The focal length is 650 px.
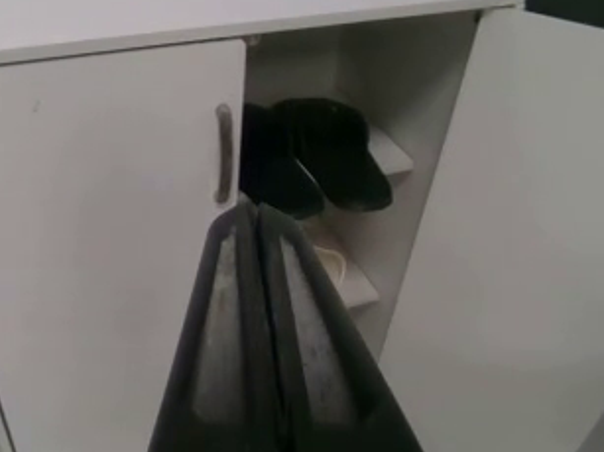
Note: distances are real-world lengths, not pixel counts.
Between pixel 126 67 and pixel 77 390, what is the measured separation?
32.3 centimetres

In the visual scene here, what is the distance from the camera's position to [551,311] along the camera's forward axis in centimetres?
66.4

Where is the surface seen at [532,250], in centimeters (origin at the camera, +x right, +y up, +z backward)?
(21.1, -2.4, -64.4)

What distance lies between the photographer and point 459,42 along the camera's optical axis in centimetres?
60.7

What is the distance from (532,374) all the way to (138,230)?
447 millimetres

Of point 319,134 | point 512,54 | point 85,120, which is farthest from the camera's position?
point 319,134

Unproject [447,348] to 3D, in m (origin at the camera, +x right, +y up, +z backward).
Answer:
(0.159, -0.138, -0.752)

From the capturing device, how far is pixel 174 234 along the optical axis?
1.728 feet

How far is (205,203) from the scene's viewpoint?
52.1 centimetres

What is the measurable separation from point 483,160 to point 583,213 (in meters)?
0.09

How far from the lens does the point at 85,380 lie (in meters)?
0.58

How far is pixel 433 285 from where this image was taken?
71.5cm

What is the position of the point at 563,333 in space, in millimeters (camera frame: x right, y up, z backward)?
(250, -105, -670)

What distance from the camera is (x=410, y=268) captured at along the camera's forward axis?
714mm

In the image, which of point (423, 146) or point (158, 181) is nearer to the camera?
point (158, 181)

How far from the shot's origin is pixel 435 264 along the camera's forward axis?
0.70 m

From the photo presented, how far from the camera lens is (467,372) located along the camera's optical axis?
2.471 feet

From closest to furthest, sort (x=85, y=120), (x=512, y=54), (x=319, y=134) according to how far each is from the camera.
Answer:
(x=85, y=120), (x=512, y=54), (x=319, y=134)

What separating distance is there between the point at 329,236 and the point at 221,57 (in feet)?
1.51

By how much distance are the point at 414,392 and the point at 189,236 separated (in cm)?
40.5

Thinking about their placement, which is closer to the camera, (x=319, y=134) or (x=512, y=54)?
(x=512, y=54)

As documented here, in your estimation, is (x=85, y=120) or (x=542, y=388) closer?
(x=85, y=120)

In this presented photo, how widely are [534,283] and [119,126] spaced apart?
16.78 inches
